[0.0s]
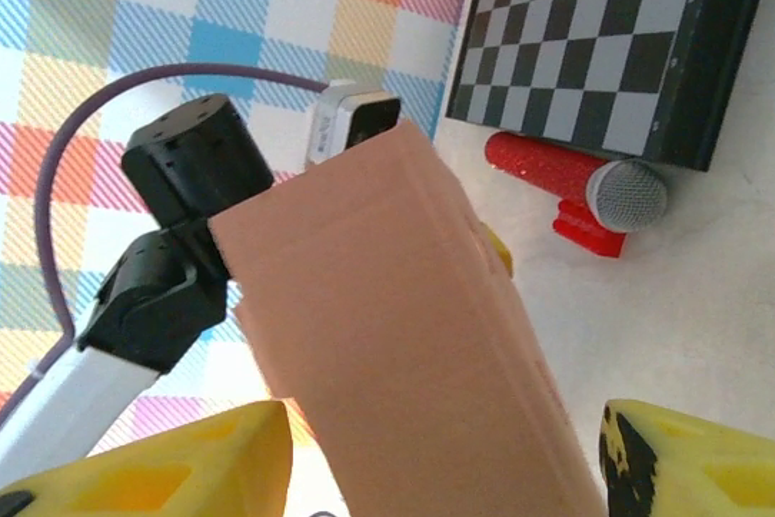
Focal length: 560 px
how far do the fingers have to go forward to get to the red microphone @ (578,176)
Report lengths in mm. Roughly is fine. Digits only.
319
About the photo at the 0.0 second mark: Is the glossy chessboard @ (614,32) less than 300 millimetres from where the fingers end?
nope
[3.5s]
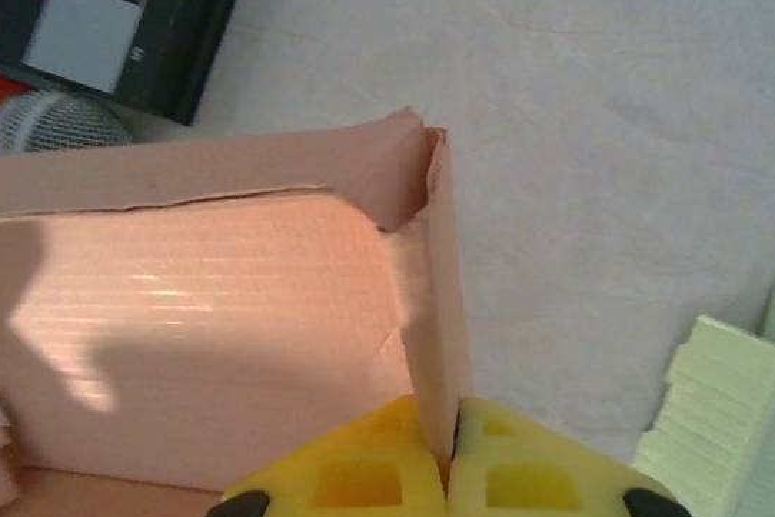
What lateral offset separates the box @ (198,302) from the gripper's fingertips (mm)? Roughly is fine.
58 left
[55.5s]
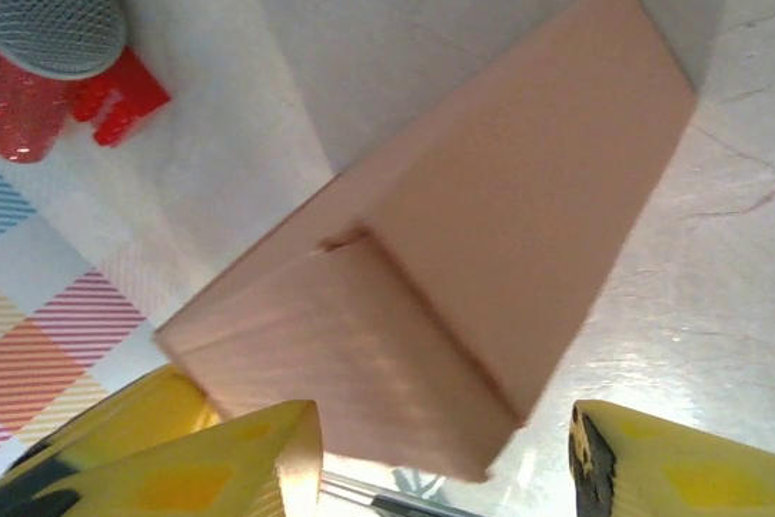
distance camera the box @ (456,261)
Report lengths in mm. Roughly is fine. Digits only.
82
